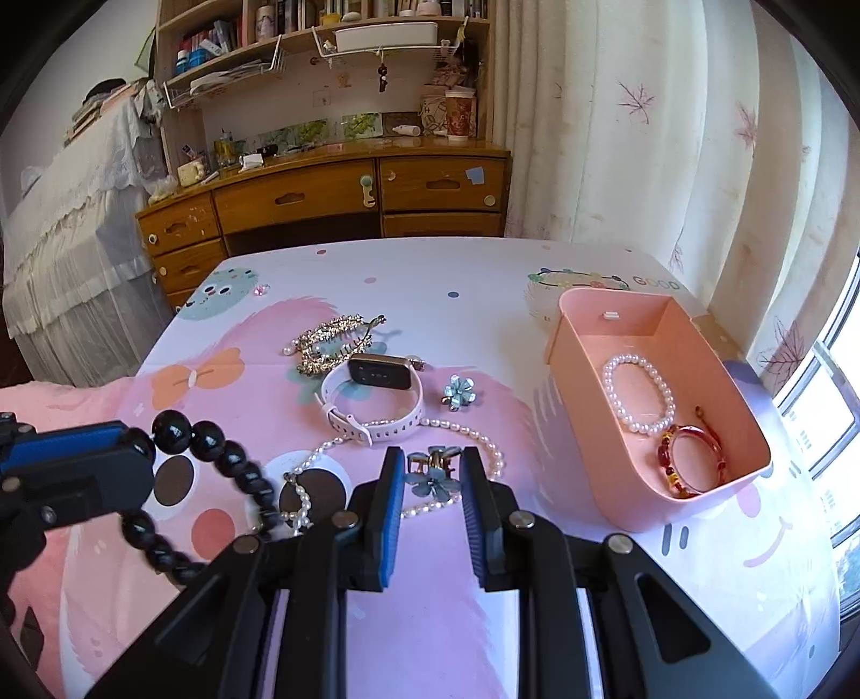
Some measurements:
Q: Confirm or deny: the watch is wider than 3 centimetres.
A: Yep
Q: The watch or the orange-pink box: which one is farther away from the camera?
A: watch
